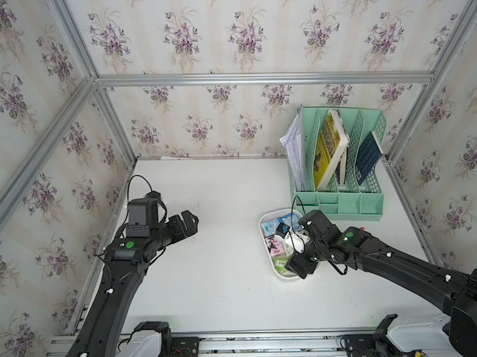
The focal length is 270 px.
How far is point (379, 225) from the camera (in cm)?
101.4
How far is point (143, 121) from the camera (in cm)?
112.0
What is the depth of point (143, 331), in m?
0.639
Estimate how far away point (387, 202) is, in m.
1.084
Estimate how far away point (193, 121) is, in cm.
113.3
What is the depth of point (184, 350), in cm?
74.3
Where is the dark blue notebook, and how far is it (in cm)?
(369, 153), 106.1 cm
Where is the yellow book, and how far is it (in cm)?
(333, 139), 96.1 cm
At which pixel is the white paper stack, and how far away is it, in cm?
(292, 140), 87.9 cm
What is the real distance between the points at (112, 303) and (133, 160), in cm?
90.6
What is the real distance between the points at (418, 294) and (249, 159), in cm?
87.8
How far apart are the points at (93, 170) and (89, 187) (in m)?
0.072
